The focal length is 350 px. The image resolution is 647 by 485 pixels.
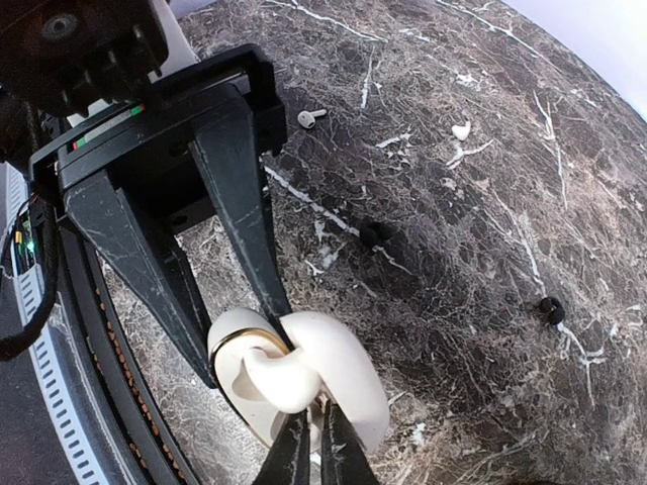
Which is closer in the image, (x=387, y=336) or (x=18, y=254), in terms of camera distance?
(x=387, y=336)

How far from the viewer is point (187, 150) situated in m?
0.11

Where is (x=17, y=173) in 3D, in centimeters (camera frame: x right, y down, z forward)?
(-43.2, -10.2, 37.0)

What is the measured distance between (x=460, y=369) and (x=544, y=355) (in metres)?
0.08

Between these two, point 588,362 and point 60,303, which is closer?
point 588,362

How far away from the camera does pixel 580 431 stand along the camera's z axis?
0.21 metres

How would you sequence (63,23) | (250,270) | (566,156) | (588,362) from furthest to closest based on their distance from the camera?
(566,156) > (588,362) > (250,270) > (63,23)

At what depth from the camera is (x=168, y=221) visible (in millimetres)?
144

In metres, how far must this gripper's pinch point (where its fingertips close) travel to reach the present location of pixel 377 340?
0.18

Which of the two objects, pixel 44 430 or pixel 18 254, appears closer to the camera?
pixel 44 430

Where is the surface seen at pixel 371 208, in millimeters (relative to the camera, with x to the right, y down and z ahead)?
(51, -31, 304)

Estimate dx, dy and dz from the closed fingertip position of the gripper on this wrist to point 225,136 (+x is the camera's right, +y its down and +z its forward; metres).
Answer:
(-0.027, -0.084, 0.007)

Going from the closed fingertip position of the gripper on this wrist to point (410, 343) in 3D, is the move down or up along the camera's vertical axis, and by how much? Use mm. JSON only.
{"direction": "down", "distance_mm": 27}

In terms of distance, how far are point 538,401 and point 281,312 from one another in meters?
0.26

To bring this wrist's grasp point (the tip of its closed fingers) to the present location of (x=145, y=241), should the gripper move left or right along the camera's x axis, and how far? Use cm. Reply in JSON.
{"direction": "left", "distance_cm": 5.0}

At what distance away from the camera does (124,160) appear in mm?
97

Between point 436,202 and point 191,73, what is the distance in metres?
0.25

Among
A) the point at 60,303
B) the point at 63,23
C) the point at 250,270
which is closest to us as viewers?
the point at 63,23

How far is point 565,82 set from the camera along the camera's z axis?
354mm

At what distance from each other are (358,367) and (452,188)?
0.27 meters

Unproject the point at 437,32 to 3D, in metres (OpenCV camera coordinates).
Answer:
(0.170, -0.290, 0.396)

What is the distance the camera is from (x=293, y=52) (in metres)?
0.40

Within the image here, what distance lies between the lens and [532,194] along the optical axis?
0.30 m

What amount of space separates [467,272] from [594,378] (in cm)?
16.6

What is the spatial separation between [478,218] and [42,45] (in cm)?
32.1

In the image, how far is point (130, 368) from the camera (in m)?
0.27

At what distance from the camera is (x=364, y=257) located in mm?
288
